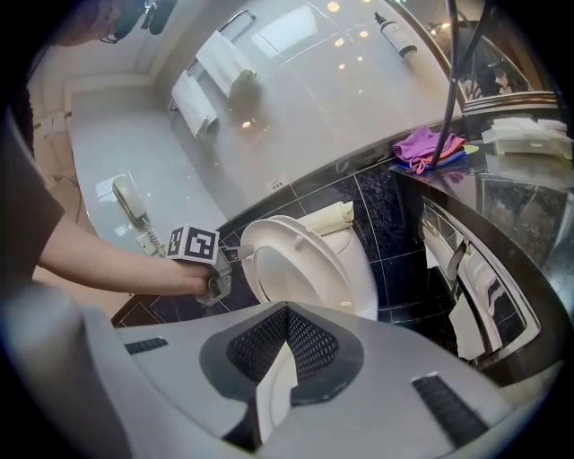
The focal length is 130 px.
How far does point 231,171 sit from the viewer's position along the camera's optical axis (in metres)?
0.574

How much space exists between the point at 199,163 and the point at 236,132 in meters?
0.304

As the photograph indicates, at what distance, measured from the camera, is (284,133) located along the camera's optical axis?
0.419 metres

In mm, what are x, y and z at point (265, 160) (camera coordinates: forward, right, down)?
(496, -87, -293)

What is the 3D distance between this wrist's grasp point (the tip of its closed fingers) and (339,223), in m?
0.372

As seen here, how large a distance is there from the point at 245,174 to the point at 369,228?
1.884ft

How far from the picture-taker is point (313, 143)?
41.0 centimetres

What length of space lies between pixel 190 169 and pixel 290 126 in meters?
0.601

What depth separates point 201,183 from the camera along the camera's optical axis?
67.2 centimetres

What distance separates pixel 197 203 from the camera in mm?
632

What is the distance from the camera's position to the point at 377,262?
554 millimetres

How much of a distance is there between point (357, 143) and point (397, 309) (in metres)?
0.902

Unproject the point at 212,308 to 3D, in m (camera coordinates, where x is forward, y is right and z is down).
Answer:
(0.546, -0.359, 0.357)

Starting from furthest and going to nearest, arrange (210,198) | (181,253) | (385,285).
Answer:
(210,198) > (385,285) > (181,253)

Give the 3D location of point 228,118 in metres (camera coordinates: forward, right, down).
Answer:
(0.442, -0.250, -0.483)

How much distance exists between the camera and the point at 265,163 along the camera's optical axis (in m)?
0.505

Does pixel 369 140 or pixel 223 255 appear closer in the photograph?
pixel 223 255

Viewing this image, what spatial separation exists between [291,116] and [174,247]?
20.16 inches

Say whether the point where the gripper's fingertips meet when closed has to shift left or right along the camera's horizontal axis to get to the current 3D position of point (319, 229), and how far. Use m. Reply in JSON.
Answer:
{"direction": "right", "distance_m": 0.117}

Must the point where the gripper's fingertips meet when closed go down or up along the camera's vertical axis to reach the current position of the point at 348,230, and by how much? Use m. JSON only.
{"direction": "up", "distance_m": 0.062}

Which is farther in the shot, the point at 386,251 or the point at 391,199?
the point at 386,251

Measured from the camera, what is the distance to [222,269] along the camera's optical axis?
24.6 cm

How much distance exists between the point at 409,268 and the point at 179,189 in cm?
118.8

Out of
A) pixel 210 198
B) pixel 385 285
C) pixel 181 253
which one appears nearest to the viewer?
pixel 181 253

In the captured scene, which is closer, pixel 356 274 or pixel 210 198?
pixel 356 274

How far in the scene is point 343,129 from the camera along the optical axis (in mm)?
353

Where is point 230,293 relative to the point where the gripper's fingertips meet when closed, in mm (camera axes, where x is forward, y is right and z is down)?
(546, -294, 265)
